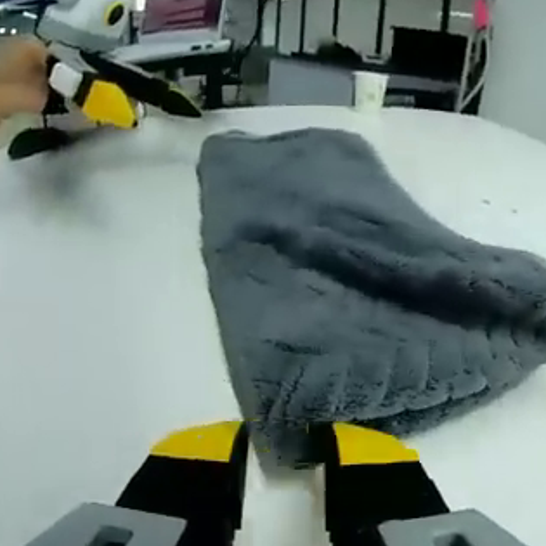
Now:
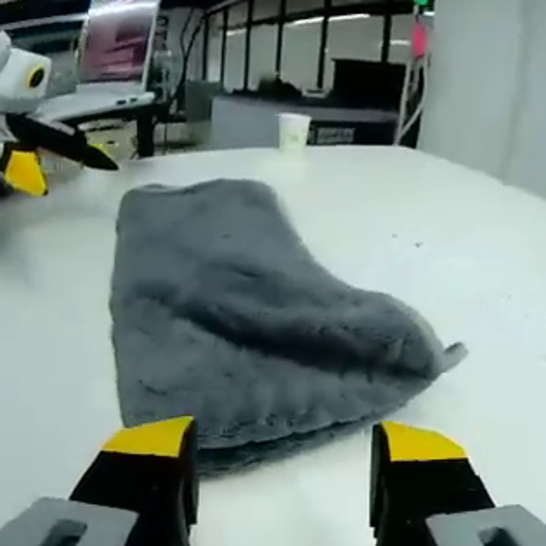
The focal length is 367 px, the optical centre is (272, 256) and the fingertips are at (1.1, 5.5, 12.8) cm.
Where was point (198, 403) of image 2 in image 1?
[346, 364]
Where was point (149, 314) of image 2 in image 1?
[263, 261]
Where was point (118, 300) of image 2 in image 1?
[214, 246]
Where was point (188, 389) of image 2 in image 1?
[328, 347]
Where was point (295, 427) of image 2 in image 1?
[453, 392]
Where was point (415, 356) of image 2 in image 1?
out of view
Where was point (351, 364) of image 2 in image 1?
[495, 324]
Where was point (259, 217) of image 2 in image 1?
[358, 168]
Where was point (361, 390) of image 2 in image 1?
[510, 352]
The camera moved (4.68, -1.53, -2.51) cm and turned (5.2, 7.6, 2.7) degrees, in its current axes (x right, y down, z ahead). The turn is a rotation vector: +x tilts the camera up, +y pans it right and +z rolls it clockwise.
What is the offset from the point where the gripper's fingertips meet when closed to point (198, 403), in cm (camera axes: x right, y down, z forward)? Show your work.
In image 1: (346, 364)
Lens distortion: too large to triangulate
Depth: about 16.7 cm
Right of the camera: about -3.7 cm
Down from the camera: about 7.2 cm
Offset = (right, down, depth) - fingertips = (-3.7, 7.2, 16.7) - (1.1, 5.5, 12.8) = (-4.8, 1.7, 3.9) cm
If I closed now, would that point be between the fingertips? no
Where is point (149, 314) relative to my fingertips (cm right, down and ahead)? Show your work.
In image 1: (263, 261)
Lens distortion: too large to triangulate
Depth: about 23.1 cm
Right of the camera: about -8.1 cm
Down from the camera: about 3.8 cm
Offset = (right, down, depth) - fingertips = (-8.1, 3.8, 23.1) - (1.1, 5.5, 12.8) = (-9.2, -1.7, 10.3) cm
If I closed now, would that point be between the fingertips? no
